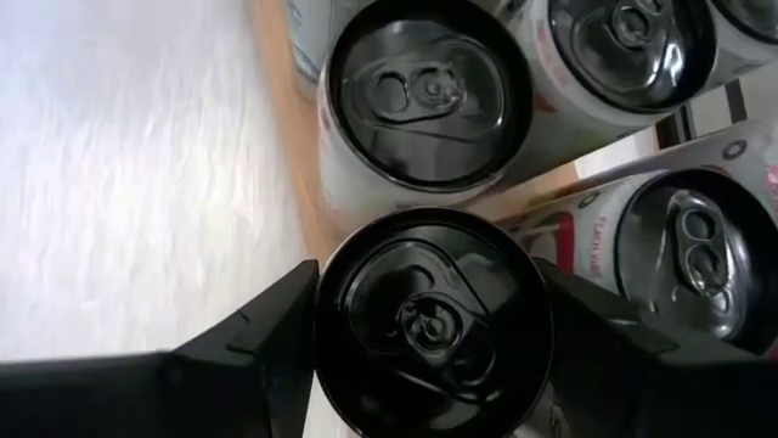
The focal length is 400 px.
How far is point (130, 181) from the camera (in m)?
0.268
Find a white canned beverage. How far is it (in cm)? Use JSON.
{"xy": [749, 24], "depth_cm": 12.9}
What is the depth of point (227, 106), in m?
0.289
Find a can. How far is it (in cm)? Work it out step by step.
Position in the image: (433, 327)
Edges: (314, 323), (551, 323)
Size in pixels = 551 - 314 = 237 px
Real size ≈ 5.4 cm
Distance from the camera = focal length × real size / size in pixels = 400 × 5.4 / 237 = 9.1 cm
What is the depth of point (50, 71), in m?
0.270
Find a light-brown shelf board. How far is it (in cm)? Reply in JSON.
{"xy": [296, 110], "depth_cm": 25.1}
